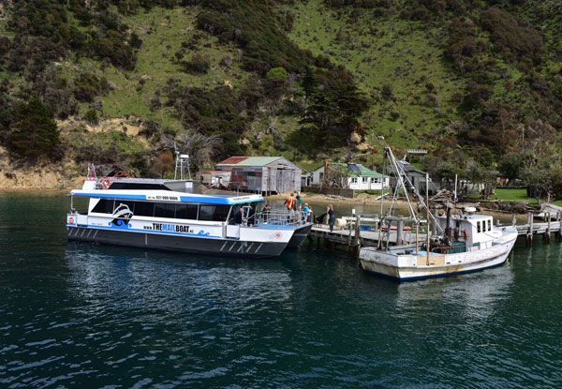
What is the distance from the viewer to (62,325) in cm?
1800

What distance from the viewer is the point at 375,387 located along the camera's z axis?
14086 mm

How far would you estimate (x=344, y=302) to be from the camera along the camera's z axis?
22.2 meters

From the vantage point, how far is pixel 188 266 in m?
28.6

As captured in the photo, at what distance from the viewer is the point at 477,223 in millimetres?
30688

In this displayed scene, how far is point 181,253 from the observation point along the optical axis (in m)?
32.4

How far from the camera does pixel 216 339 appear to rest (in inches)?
678

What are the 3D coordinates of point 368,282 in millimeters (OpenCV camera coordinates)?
(5573, 5602, 26062)

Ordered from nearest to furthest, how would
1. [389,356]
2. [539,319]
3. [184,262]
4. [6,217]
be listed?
[389,356]
[539,319]
[184,262]
[6,217]

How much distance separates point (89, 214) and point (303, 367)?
26354 mm

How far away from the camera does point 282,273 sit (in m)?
27.9

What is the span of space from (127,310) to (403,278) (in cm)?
1651

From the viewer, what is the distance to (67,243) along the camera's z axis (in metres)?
35.2

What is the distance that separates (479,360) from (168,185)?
24.7m

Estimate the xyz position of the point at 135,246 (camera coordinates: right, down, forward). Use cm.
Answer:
(-1191, 421, 3350)

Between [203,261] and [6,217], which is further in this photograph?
[6,217]

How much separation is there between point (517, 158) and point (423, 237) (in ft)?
173

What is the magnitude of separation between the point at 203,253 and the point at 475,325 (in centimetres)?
1964

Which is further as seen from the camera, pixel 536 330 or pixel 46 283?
pixel 46 283

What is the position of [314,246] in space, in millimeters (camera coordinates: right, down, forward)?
(3072, 4760, 37844)

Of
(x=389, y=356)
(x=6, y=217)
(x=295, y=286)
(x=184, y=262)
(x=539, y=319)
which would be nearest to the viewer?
(x=389, y=356)

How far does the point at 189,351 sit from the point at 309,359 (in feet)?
15.4

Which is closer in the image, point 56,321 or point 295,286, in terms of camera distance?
point 56,321
